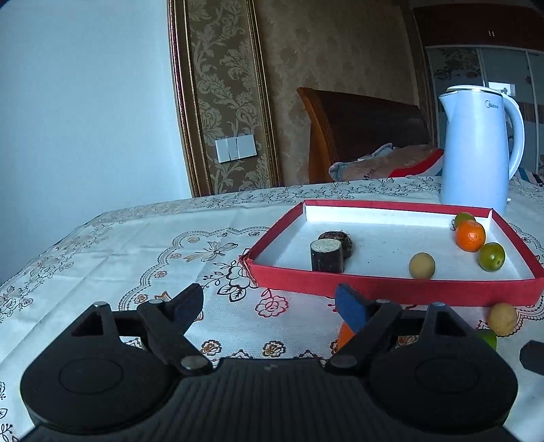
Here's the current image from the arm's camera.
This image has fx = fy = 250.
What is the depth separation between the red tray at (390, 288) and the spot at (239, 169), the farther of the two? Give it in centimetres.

80.5 centimeters

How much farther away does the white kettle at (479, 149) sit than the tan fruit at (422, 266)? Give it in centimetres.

9.3 centimeters

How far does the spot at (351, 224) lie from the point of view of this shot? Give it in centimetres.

37.4 centimeters

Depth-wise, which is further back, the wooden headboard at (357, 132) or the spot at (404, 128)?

The spot at (404, 128)

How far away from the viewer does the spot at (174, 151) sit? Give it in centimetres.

84.4 centimeters

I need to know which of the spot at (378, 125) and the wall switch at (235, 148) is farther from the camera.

The spot at (378, 125)

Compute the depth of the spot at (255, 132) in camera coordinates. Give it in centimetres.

101.4 centimeters

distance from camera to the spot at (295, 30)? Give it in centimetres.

107.2 centimeters

